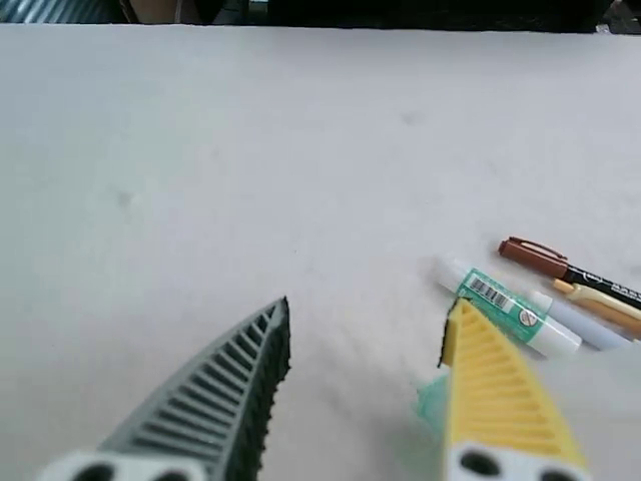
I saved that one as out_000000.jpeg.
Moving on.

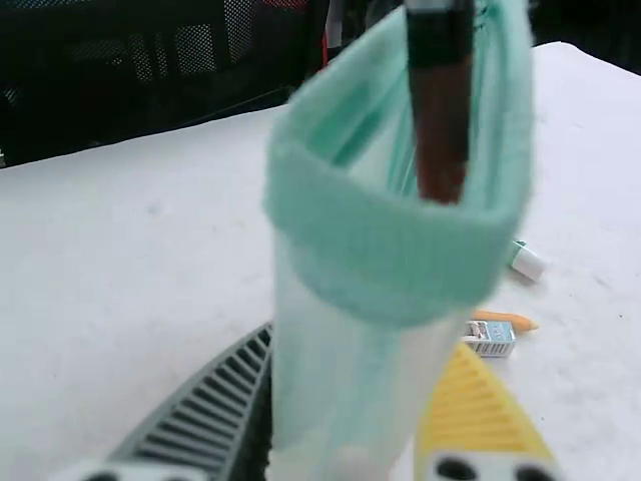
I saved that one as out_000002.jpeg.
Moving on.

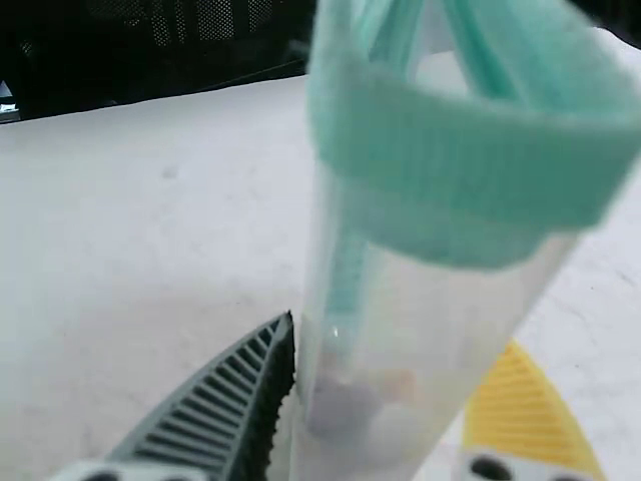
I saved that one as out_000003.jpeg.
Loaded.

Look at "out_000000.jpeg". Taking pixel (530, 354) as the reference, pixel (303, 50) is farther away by 16.2 centimeters.
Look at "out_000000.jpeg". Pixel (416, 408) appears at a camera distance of 24.5 centimeters.
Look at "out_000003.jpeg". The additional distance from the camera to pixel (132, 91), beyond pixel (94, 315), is 27.2 centimeters.
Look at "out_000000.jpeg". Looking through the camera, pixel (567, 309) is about 27.4 centimeters away.
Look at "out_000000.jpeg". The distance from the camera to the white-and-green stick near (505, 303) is 26.7 centimeters.
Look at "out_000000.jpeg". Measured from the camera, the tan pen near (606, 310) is 27.1 centimeters away.
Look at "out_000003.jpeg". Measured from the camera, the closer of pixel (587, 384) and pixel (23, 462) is pixel (23, 462).
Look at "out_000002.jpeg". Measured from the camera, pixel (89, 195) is 39.2 centimeters away.
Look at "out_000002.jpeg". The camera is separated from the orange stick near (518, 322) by 29.0 centimeters.
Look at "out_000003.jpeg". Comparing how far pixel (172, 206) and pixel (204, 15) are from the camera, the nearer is pixel (172, 206).
